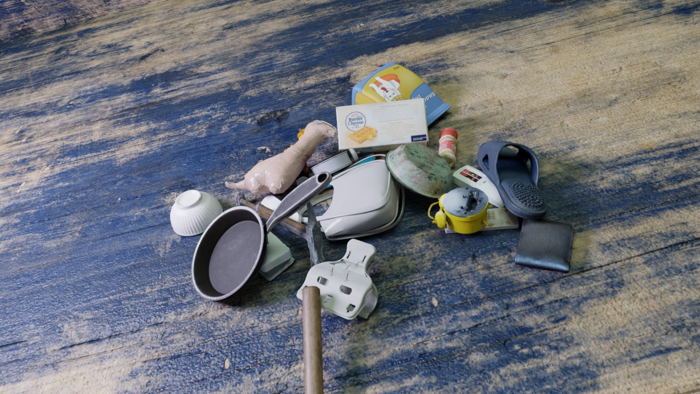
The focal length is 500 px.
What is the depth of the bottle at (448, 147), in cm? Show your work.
Endpoints: (451, 127), (449, 166)
Physical size ≈ 8.7 cm
Size in pixels = sqrt((451 - 449)^2 + (166 - 127)^2) = 39 px
Distance from the camera = focal length * physical size / size in pixels = 500 * 8.7 / 39 = 111.5 cm
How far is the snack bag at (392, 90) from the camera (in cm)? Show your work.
Endpoints: (357, 83), (449, 108)
Physical size ≈ 24.2 cm
Size in pixels = sqrt((449 - 357)^2 + (108 - 83)^2) = 95 px
Distance from the camera = focal length * physical size / size in pixels = 500 * 24.2 / 95 = 127.4 cm
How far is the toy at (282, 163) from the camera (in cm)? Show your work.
Endpoints: (235, 189), (330, 123)
Physical size ≈ 26.7 cm
Size in pixels = sqrt((330 - 235)^2 + (189 - 123)^2) = 116 px
Distance from the camera = focal length * physical size / size in pixels = 500 * 26.7 / 116 = 115.1 cm
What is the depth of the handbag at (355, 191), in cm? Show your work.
Endpoints: (317, 216), (401, 216)
Physical size ≈ 17.8 cm
Size in pixels = 401 - 317 = 84 px
Distance from the camera = focal length * physical size / size in pixels = 500 * 17.8 / 84 = 106.0 cm
